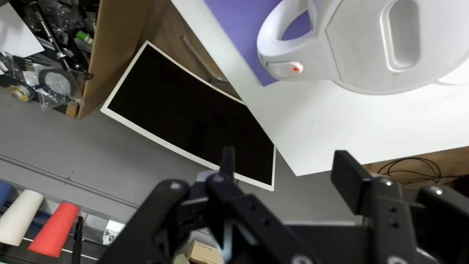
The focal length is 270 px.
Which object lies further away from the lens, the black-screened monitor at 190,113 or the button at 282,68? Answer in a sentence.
When the black-screened monitor at 190,113 and the button at 282,68 are compared by camera distance, the farther is the black-screened monitor.

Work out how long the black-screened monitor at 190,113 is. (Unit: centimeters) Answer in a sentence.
At full length, the black-screened monitor at 190,113 measures close to 73.6 centimeters.

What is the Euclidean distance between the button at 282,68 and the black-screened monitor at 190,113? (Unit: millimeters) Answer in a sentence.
Between the button at 282,68 and the black-screened monitor at 190,113, the distance is 904 millimeters.

